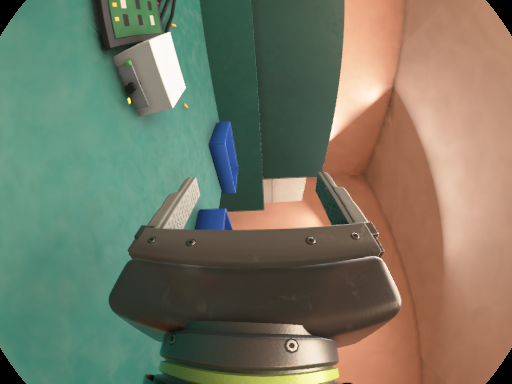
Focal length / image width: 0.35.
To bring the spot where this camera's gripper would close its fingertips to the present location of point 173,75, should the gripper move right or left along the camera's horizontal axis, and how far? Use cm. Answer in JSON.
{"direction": "left", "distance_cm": 13.6}

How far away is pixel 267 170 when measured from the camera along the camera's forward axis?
127.8 centimetres

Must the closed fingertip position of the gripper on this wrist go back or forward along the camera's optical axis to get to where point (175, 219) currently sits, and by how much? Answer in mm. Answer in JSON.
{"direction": "back", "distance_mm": 47}

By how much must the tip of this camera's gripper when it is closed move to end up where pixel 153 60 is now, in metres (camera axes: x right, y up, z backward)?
(-0.141, 0.173, -0.009)

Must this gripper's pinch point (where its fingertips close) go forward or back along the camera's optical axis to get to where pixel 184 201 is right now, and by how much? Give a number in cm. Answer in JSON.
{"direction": "back", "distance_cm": 3.1}

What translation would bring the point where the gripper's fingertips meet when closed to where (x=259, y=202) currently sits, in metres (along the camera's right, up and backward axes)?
(0.029, -0.095, -1.339)

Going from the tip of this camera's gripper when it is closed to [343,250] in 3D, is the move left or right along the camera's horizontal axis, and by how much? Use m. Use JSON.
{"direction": "right", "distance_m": 0.034}

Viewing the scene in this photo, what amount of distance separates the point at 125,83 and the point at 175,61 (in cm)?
9.4

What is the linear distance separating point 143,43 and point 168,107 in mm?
114

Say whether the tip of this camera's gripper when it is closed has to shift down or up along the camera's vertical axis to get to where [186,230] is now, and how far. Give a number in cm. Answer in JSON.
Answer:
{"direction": "down", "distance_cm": 2.6}

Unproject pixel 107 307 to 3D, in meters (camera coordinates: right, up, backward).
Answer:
(-0.191, -0.149, -0.142)

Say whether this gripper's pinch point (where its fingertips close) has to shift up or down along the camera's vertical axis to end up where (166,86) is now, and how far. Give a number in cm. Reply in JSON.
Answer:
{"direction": "up", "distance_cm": 15.1}

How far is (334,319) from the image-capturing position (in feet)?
0.13

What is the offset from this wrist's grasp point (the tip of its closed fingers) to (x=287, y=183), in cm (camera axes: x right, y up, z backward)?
(25.0, 6.0, -125.8)

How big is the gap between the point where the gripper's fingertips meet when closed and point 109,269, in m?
0.22

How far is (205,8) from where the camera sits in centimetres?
48.1

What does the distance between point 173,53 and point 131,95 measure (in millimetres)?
99

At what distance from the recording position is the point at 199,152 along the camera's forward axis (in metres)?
0.58

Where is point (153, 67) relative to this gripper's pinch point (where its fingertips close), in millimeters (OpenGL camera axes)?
(-144, 167, -18)

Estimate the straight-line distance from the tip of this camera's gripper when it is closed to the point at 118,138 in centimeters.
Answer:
21.7
